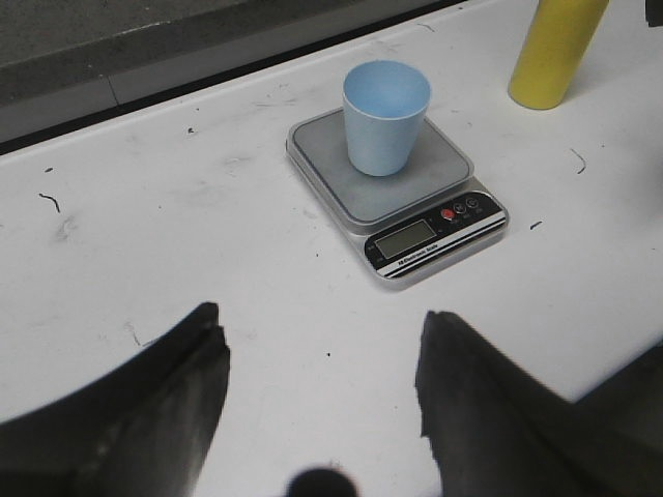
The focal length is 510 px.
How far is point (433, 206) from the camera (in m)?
0.476
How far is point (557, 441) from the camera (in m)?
0.070
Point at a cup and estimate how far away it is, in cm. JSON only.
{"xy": [385, 92], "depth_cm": 46.3}
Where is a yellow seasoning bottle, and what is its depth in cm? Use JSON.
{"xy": [563, 28], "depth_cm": 51.2}
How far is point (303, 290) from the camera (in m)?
0.445
